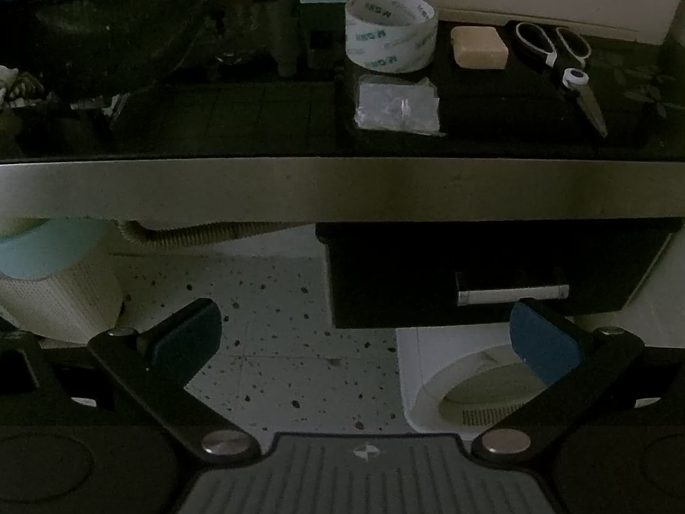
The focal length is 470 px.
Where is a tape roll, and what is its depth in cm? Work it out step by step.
Position in the image: (391, 31)
Endpoints: (346, 33), (437, 33)
Span in the image = 437 - 346 = 91 px
Physical span ≈ 7.8 cm
Distance from the camera = focal length × physical span / span in the image = 470 × 7.8 / 91 = 40.3 cm
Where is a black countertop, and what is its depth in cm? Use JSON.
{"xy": [254, 124], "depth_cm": 34.4}
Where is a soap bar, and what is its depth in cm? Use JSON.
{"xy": [478, 47], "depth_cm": 40.0}
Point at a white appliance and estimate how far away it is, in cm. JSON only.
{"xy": [471, 385], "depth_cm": 69.9}
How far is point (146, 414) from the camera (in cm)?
6.4
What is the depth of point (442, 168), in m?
0.331
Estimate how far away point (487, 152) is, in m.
0.328
